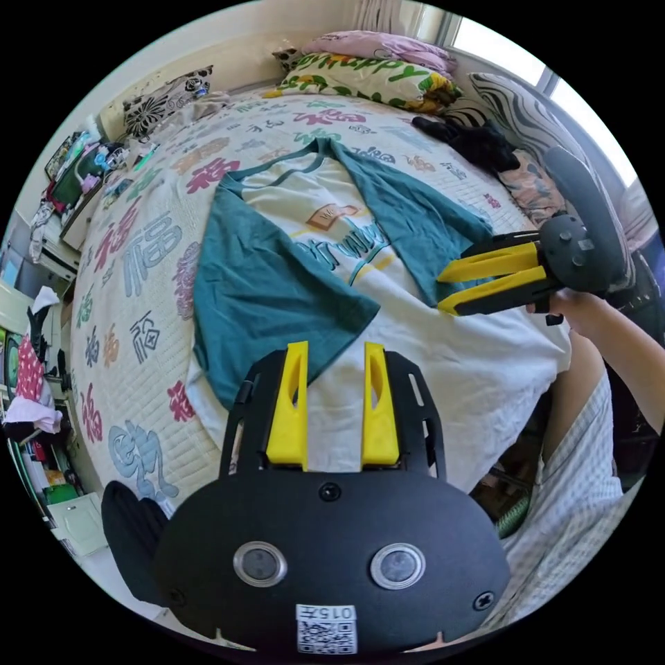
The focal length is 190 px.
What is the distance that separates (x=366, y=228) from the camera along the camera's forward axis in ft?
0.782

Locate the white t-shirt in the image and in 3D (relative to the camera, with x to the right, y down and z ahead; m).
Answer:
(471, 374), at (0.169, 0.043, 0.205)

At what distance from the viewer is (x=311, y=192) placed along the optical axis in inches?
9.87

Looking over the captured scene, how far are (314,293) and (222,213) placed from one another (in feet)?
0.684

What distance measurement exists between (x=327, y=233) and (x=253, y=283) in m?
0.115

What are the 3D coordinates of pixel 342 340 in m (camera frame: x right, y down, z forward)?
(0.007, 0.001, 0.205)

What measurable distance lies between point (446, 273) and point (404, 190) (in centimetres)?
17.3

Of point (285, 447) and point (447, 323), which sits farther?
point (447, 323)

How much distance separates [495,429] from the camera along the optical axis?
19.9 centimetres

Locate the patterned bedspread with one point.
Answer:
[138,257]

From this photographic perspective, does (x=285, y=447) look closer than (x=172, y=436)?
Yes

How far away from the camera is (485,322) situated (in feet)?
0.720

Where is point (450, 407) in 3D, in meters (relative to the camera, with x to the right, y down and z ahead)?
(0.136, 0.080, 0.198)

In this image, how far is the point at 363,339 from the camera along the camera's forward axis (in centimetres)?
21.0

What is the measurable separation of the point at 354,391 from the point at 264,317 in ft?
0.414

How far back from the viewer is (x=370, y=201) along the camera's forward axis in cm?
24.5

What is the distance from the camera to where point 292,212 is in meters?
0.241

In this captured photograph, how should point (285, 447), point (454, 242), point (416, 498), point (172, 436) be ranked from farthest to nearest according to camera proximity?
point (454, 242), point (172, 436), point (285, 447), point (416, 498)

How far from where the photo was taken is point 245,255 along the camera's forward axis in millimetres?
221
